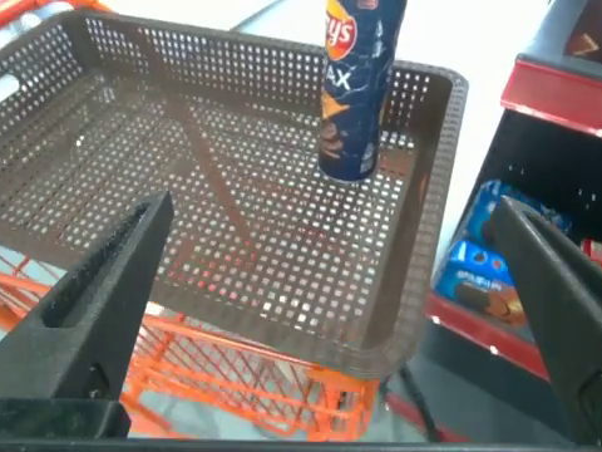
Taking depth into account, pixel (x=55, y=255) and pixel (x=57, y=353) are 27.8 cm apart.
The z-distance from the camera to pixel (x=369, y=304) is 35.4 cm.
Looking through the camera, pixel (x=11, y=352) is about 7.2 cm away.
Of pixel (x=23, y=384) and pixel (x=55, y=255), the one with the larger depth is pixel (x=55, y=255).
Relative to the camera, pixel (x=55, y=353) sits at a depth of 7.2 cm.
The estimated depth of pixel (x=39, y=365) from the camera is 7.0 cm.
